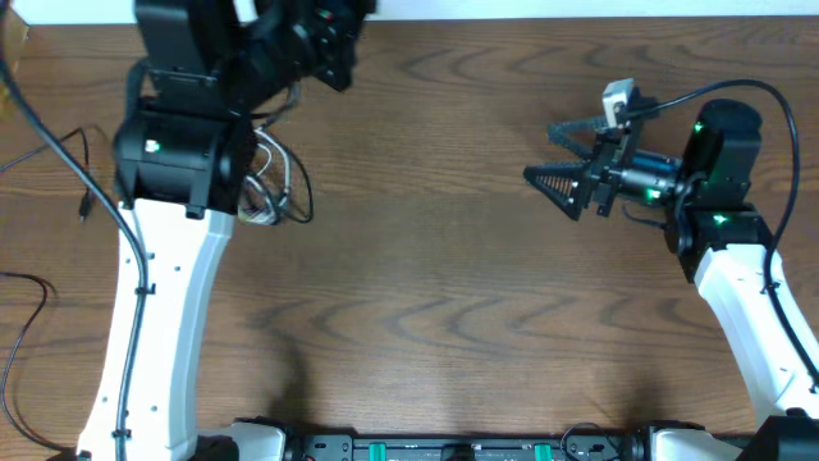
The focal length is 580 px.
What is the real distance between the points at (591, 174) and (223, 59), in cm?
37.9
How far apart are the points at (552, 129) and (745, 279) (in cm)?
29.8
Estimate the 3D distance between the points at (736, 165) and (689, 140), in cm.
5.5
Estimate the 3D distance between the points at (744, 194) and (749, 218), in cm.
3.1
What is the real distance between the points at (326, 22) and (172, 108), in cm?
13.5
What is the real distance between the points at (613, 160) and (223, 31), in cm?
41.4
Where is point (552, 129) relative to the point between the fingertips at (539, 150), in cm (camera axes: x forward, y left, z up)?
3.0, -2.3, 3.0
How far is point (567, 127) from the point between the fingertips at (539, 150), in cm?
5.3
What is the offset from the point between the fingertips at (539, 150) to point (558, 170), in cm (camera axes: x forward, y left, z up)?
-6.4, -0.6, -3.1
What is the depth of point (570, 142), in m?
0.727
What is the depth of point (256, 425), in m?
0.692
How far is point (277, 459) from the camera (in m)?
0.674
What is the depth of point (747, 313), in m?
0.489
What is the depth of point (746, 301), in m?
0.495
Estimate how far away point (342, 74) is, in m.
0.487
